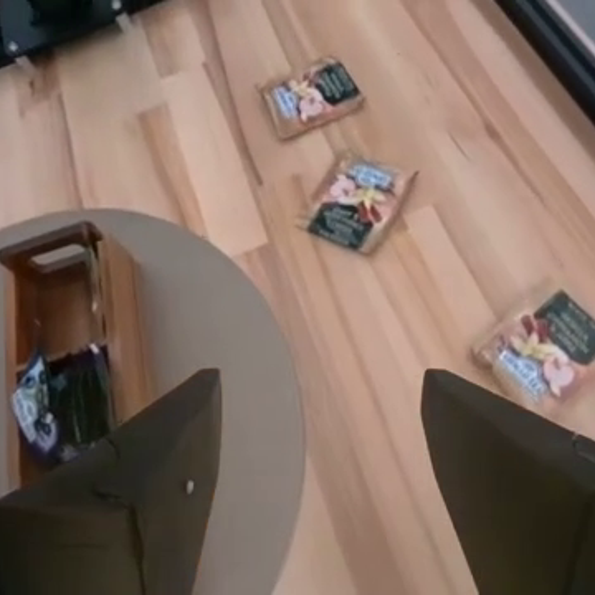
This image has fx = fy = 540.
**Question:** Am I right that the tea packet at pixel [311, 96] is wider than 0.09 m?
**Answer:** no

